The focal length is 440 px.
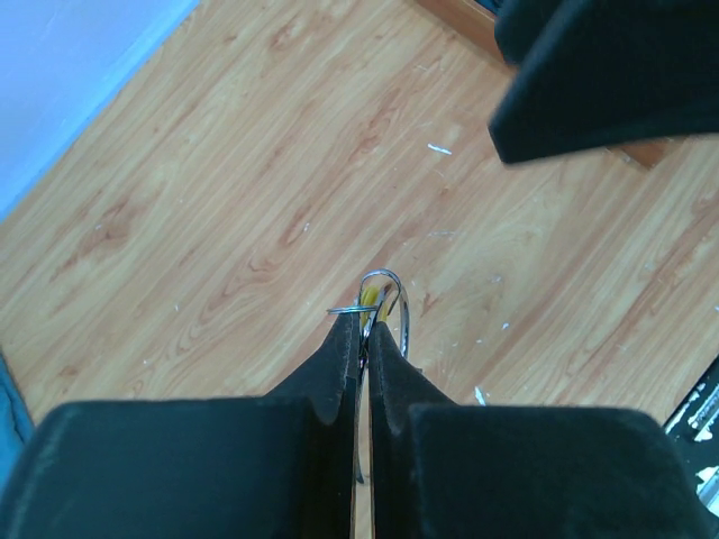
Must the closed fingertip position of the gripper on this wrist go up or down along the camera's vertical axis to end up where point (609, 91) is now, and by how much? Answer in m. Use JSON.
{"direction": "up", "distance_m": 0.050}

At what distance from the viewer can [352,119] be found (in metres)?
0.478

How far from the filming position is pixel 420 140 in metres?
0.452

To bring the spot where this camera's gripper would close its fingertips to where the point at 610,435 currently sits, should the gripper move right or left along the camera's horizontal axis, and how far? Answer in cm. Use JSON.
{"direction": "right", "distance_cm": 1.9}

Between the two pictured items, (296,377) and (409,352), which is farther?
(409,352)

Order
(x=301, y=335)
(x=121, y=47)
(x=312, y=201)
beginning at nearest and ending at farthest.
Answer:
(x=301, y=335), (x=312, y=201), (x=121, y=47)

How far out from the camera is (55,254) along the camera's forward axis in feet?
1.743

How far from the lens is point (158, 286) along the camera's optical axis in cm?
48.2

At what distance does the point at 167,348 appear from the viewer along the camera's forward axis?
0.460 metres

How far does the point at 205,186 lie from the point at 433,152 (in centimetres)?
26.1

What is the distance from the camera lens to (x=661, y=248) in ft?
1.213

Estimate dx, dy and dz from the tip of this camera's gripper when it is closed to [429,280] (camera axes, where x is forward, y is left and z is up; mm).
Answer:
(262, -60, 12)

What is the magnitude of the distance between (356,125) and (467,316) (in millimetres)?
238

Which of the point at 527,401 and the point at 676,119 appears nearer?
the point at 676,119

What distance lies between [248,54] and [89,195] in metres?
0.266

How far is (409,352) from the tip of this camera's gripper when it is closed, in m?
0.257

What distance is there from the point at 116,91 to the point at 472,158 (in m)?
0.482

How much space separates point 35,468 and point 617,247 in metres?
0.425

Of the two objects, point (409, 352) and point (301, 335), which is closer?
point (409, 352)

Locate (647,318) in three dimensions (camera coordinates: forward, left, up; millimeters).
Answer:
(358, -232, -37)

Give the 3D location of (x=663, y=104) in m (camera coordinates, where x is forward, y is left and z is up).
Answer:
(0.076, -0.052, 0.029)

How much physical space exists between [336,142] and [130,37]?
0.345m

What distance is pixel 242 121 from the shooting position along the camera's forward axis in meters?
0.515

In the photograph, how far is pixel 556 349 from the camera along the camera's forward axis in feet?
1.210

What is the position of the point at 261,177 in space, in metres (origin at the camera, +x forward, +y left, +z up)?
(0.487, 0.117, 0.106)

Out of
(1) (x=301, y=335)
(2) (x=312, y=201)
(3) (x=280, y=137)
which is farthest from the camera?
(3) (x=280, y=137)

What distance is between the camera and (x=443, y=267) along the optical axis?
411mm
